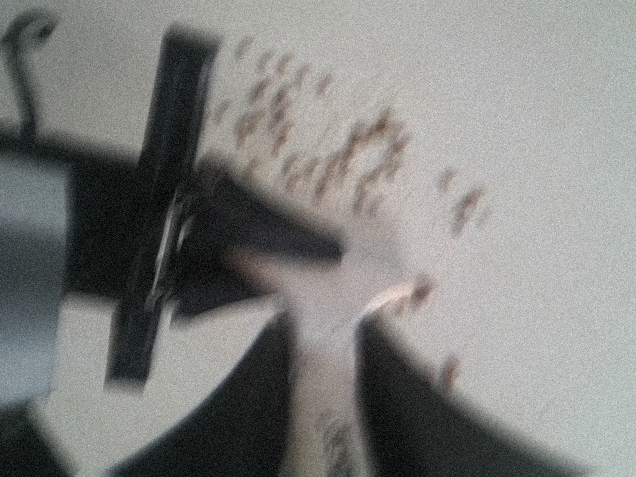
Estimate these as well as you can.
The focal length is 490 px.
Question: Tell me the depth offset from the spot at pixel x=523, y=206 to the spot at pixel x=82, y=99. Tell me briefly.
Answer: I'd say 11.7 cm.

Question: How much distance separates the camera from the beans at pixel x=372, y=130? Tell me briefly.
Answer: Depth: 40.6 cm.

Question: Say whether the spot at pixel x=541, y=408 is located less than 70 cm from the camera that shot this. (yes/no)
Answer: yes

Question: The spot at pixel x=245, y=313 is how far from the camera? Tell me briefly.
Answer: The depth is 40.3 cm.

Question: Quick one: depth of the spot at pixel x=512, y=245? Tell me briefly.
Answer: 36.4 cm, roughly.

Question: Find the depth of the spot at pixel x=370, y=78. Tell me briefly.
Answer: Its depth is about 41.4 cm.

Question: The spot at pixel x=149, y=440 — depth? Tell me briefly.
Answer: The depth is 40.3 cm.

